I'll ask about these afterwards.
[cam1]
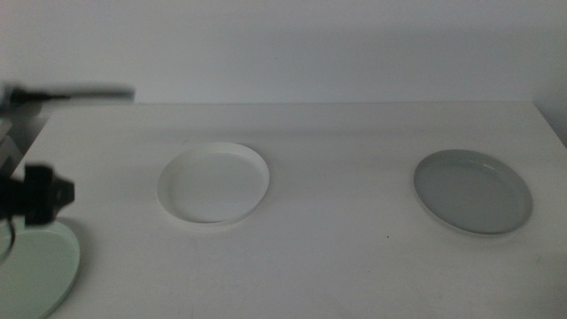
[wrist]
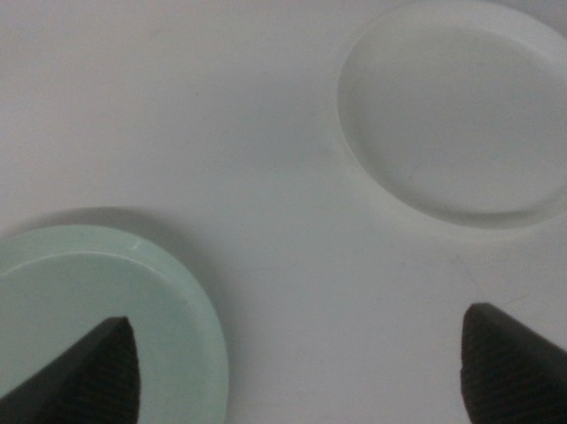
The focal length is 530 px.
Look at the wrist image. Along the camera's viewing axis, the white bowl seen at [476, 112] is 38.1 centimetres out.
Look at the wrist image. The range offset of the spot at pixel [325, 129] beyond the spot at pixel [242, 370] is 6.8 centimetres.
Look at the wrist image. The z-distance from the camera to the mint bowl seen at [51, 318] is 31.7 centimetres.
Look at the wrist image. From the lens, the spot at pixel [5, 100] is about 38.5 centimetres away.
